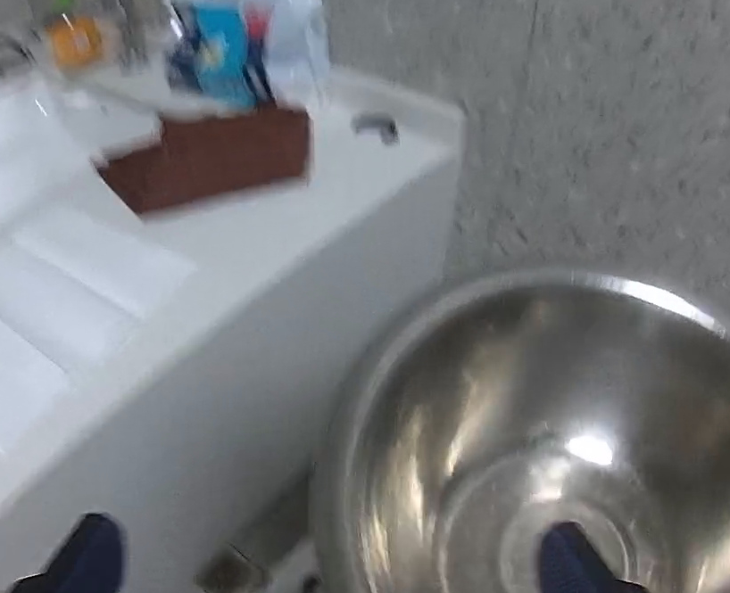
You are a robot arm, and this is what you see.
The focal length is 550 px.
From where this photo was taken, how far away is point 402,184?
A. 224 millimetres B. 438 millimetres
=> B
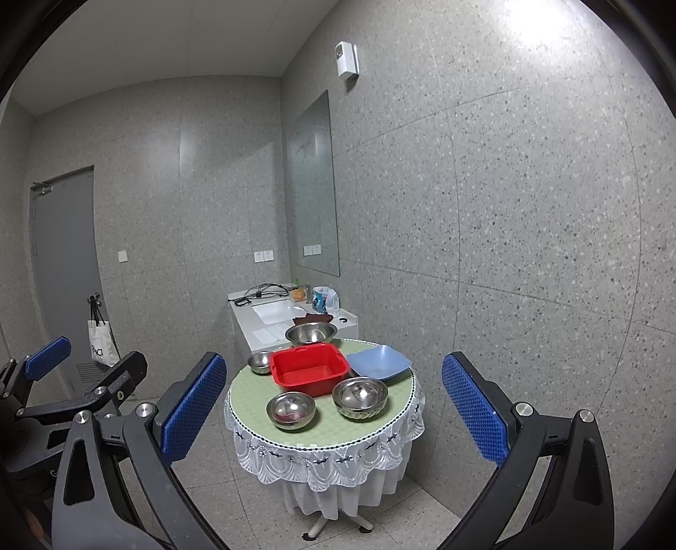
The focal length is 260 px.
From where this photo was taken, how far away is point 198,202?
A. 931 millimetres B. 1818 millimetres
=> B
